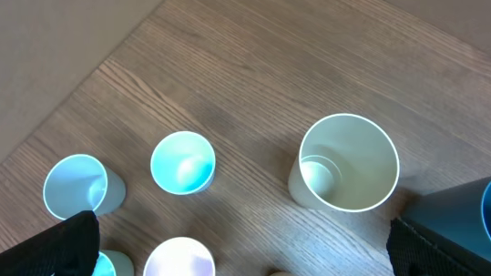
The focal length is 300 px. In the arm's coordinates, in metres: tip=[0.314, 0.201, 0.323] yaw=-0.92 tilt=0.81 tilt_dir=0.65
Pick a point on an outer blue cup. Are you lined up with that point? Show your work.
Outer blue cup: pixel (480, 212)
Where the gripper would land if it went straight down: (245, 229)
Gap right in the image ≈ 0.208 m
Gap up in the image ≈ 0.014 m
Image right, in the arm's axes = (cos(yaw), sin(yaw)) = (cos(-0.92), sin(-0.92)) = (0.606, -0.796)
Image up, in the arm's axes = (-sin(yaw), cos(yaw)) = (0.796, 0.606)
Move = gap right × image right + gap up × image up = 0.208 × (0.606, -0.796) + 0.014 × (0.796, 0.606) = (0.137, -0.157) m
New position = tip + move = (0.314, 0.201) + (0.137, -0.157) = (0.451, 0.044) m
Length of the move = √(0.137² + (-0.157)²) = 0.208 m
Lined up (within 0.02 m)? 0.208 ≥ 0.02, so no
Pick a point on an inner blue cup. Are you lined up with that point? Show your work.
Inner blue cup: pixel (183, 156)
Where the gripper would land if it went straight down: (245, 229)
Gap right in the image ≈ -0.087 m
Gap up in the image ≈ 0.097 m
Image right, in the arm's axes = (cos(yaw), sin(yaw)) = (cos(-0.92), sin(-0.92)) = (0.606, -0.796)
Image up, in the arm's axes = (-sin(yaw), cos(yaw)) = (0.796, 0.606)
Move = gap right × image right + gap up × image up = -0.087 × (0.606, -0.796) + 0.097 × (0.796, 0.606) = (0.024, 0.128) m
New position = tip + move = (0.314, 0.201) + (0.024, 0.128) = (0.338, 0.329) m
Length of the move = √(0.024² + 0.128²) = 0.130 m
Lined up (within 0.02 m)? 0.130 ≥ 0.02, so no
